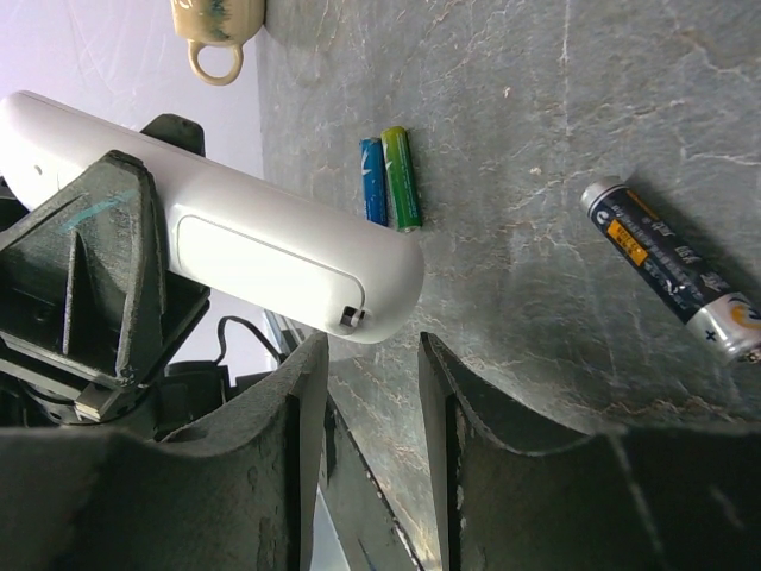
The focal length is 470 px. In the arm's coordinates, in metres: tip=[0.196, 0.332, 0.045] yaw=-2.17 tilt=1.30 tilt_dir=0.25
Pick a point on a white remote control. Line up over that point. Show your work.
White remote control: pixel (315, 264)
Spot straight below the gripper: (371, 343)
Offset right in the image ≈ 0.004 m
Offset up in the image ≈ 0.027 m
Image right, in the arm's axes = (cos(yaw), sin(yaw)) = (cos(-2.17), sin(-2.17)) = (-0.564, -0.826)
Image up, in the arm's axes = (-sin(yaw), cos(yaw)) = (0.826, -0.564)
Move = offset right · image right + offset up · image up = 0.004 · (-0.564, -0.826) + 0.027 · (0.826, -0.564) = (0.020, -0.019) m
Target = tip + move = (0.196, 0.332) + (0.020, -0.019) = (0.216, 0.313) m
Distance to move = √(0.020² + (-0.019)²) = 0.028 m
Lined up already (within 0.02 m)? 0.028 ≥ 0.02, so no
